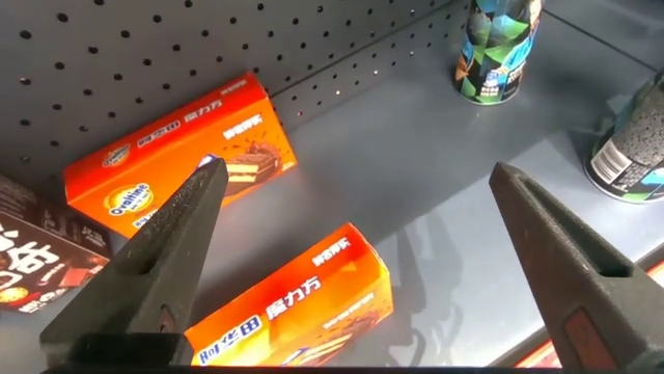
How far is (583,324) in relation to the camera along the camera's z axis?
7.5 centimetres

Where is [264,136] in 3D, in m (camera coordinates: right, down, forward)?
(-0.060, -0.048, 0.307)

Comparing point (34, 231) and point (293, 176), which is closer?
point (34, 231)

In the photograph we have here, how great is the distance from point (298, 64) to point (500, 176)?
0.259m

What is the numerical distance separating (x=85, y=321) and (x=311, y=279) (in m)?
0.127

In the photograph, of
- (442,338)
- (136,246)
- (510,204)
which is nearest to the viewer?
(136,246)

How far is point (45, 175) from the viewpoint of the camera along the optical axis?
28.0 cm

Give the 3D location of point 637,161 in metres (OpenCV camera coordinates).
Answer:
(0.225, -0.021, 0.251)

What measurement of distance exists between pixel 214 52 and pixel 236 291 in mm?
202

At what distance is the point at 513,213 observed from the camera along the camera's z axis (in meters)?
0.107

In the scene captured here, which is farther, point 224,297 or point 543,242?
point 224,297

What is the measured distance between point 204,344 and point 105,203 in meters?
0.164

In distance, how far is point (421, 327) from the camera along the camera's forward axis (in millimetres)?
259

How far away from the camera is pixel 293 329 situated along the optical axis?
0.577ft

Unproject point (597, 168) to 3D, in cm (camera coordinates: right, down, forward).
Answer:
(22.4, -1.8, 28.8)

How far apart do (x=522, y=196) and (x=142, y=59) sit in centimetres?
27.2

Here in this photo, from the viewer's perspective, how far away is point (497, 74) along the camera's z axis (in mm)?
324

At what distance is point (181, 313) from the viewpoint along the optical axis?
0.085 metres

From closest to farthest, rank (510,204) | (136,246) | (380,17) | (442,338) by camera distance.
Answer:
(136,246) → (510,204) → (442,338) → (380,17)

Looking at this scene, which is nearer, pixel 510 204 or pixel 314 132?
pixel 510 204

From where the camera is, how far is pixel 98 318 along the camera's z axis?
0.064 meters

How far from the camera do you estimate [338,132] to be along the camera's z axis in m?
0.375

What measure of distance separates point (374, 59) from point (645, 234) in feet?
0.940
